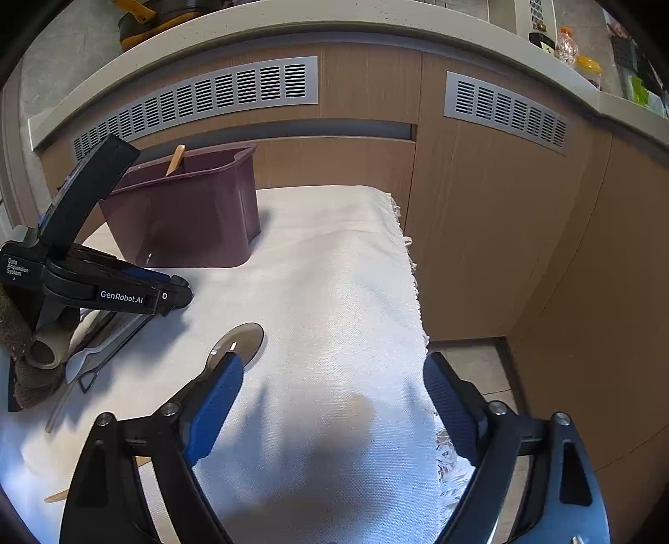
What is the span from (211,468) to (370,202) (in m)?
0.337

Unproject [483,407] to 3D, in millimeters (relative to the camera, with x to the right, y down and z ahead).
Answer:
(51, 41, 68)

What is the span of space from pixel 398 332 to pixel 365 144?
304mm

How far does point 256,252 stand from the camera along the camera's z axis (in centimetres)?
26.4

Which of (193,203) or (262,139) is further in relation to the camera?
(262,139)

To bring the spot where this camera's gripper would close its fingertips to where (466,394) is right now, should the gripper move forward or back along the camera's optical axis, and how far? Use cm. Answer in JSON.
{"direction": "back", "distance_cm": 5.2}

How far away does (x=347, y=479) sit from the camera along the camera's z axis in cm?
10.7

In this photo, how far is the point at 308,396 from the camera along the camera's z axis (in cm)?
14.6

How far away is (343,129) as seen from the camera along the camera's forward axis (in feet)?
1.135

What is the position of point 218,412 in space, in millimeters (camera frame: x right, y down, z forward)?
(-41, 46, 77)

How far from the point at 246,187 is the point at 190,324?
14.0 centimetres

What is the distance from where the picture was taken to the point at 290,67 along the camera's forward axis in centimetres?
27.2

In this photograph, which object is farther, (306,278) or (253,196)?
(253,196)

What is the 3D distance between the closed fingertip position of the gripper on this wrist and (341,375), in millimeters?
33

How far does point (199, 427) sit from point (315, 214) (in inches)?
11.44

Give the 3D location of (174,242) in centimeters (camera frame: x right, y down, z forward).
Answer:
(-16.3, -4.2, 22.5)

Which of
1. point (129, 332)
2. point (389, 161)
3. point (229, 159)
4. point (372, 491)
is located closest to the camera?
point (372, 491)

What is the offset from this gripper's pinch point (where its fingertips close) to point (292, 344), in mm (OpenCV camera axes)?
(-30, 6, 47)

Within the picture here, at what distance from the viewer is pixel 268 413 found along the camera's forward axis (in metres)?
0.139

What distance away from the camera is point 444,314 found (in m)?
0.604

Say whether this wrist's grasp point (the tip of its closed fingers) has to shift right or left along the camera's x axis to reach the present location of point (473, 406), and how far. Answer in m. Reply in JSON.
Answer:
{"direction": "right", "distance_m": 0.046}

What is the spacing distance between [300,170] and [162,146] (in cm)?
27.2

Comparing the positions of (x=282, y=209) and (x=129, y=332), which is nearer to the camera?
(x=129, y=332)

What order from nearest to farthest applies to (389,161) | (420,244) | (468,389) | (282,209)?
1. (468,389)
2. (282,209)
3. (389,161)
4. (420,244)

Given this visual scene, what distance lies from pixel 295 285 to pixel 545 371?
670 mm

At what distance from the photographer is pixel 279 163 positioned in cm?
37.8

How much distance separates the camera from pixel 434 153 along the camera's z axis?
0.354 metres
